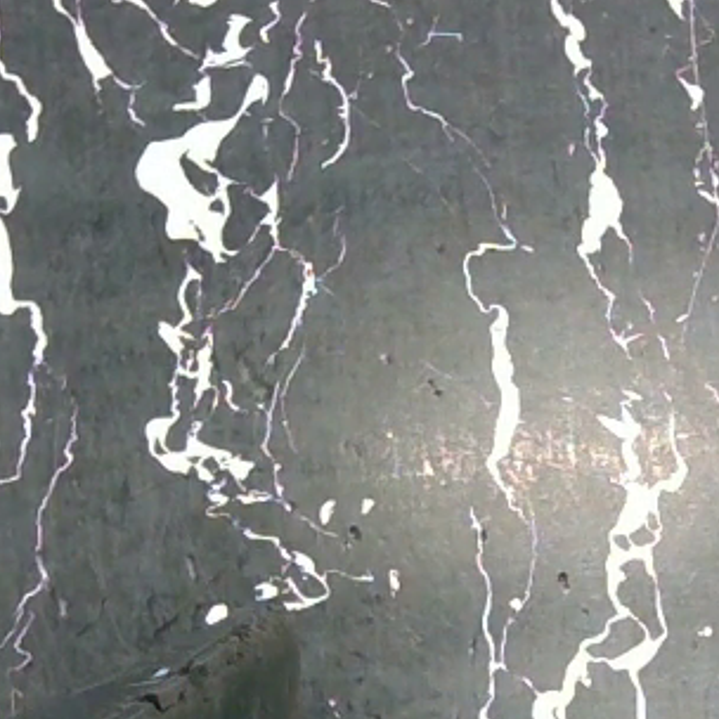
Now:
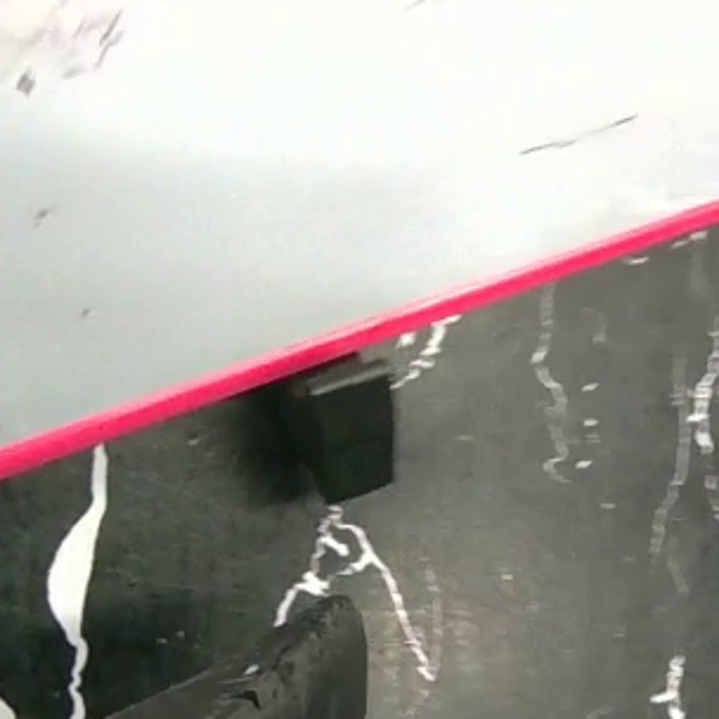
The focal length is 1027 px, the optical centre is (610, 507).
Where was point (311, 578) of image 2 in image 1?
out of view
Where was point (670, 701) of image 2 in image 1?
out of view
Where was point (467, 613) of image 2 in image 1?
out of view
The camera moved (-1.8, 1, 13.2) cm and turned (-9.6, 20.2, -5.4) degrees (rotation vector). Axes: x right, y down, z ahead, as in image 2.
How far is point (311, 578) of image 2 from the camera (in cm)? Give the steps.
Match in image 1: out of view, so can't triangulate
Depth ≈ 19.5 cm
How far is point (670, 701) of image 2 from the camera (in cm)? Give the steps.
Match in image 1: out of view, so can't triangulate
Depth ≈ 24.5 cm
